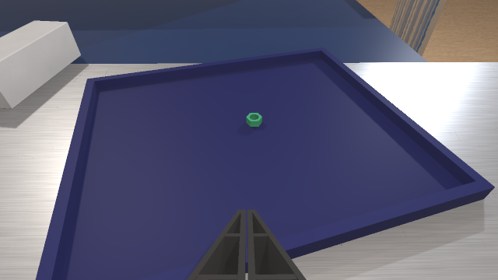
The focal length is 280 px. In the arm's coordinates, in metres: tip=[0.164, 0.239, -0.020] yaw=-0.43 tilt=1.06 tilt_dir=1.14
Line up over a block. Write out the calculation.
Block: at (33, 58)
Spot straight below the gripper: (246, 258)
Error right in the picture ≈ -0.174 m
Error up in the picture ≈ 0.161 m
Picture right, in the arm's axes = (cos(yaw), sin(yaw)) = (cos(-0.43), sin(-0.43)) = (0.909, -0.417)
Picture up, in the arm's axes = (-sin(yaw), cos(yaw)) = (0.417, 0.909)
Move = error right * picture right + error up * picture up = -0.174 * (0.909, -0.417) + 0.161 * (0.417, 0.909) = (-0.091, 0.219) m
Goal = tip + move = (0.164, 0.239) + (-0.091, 0.219) = (0.073, 0.458) m
Distance to move = sqrt((-0.091)^2 + 0.219^2) = 0.237 m
Lined up already (within 0.02 m)? 0.237 >= 0.02, so no
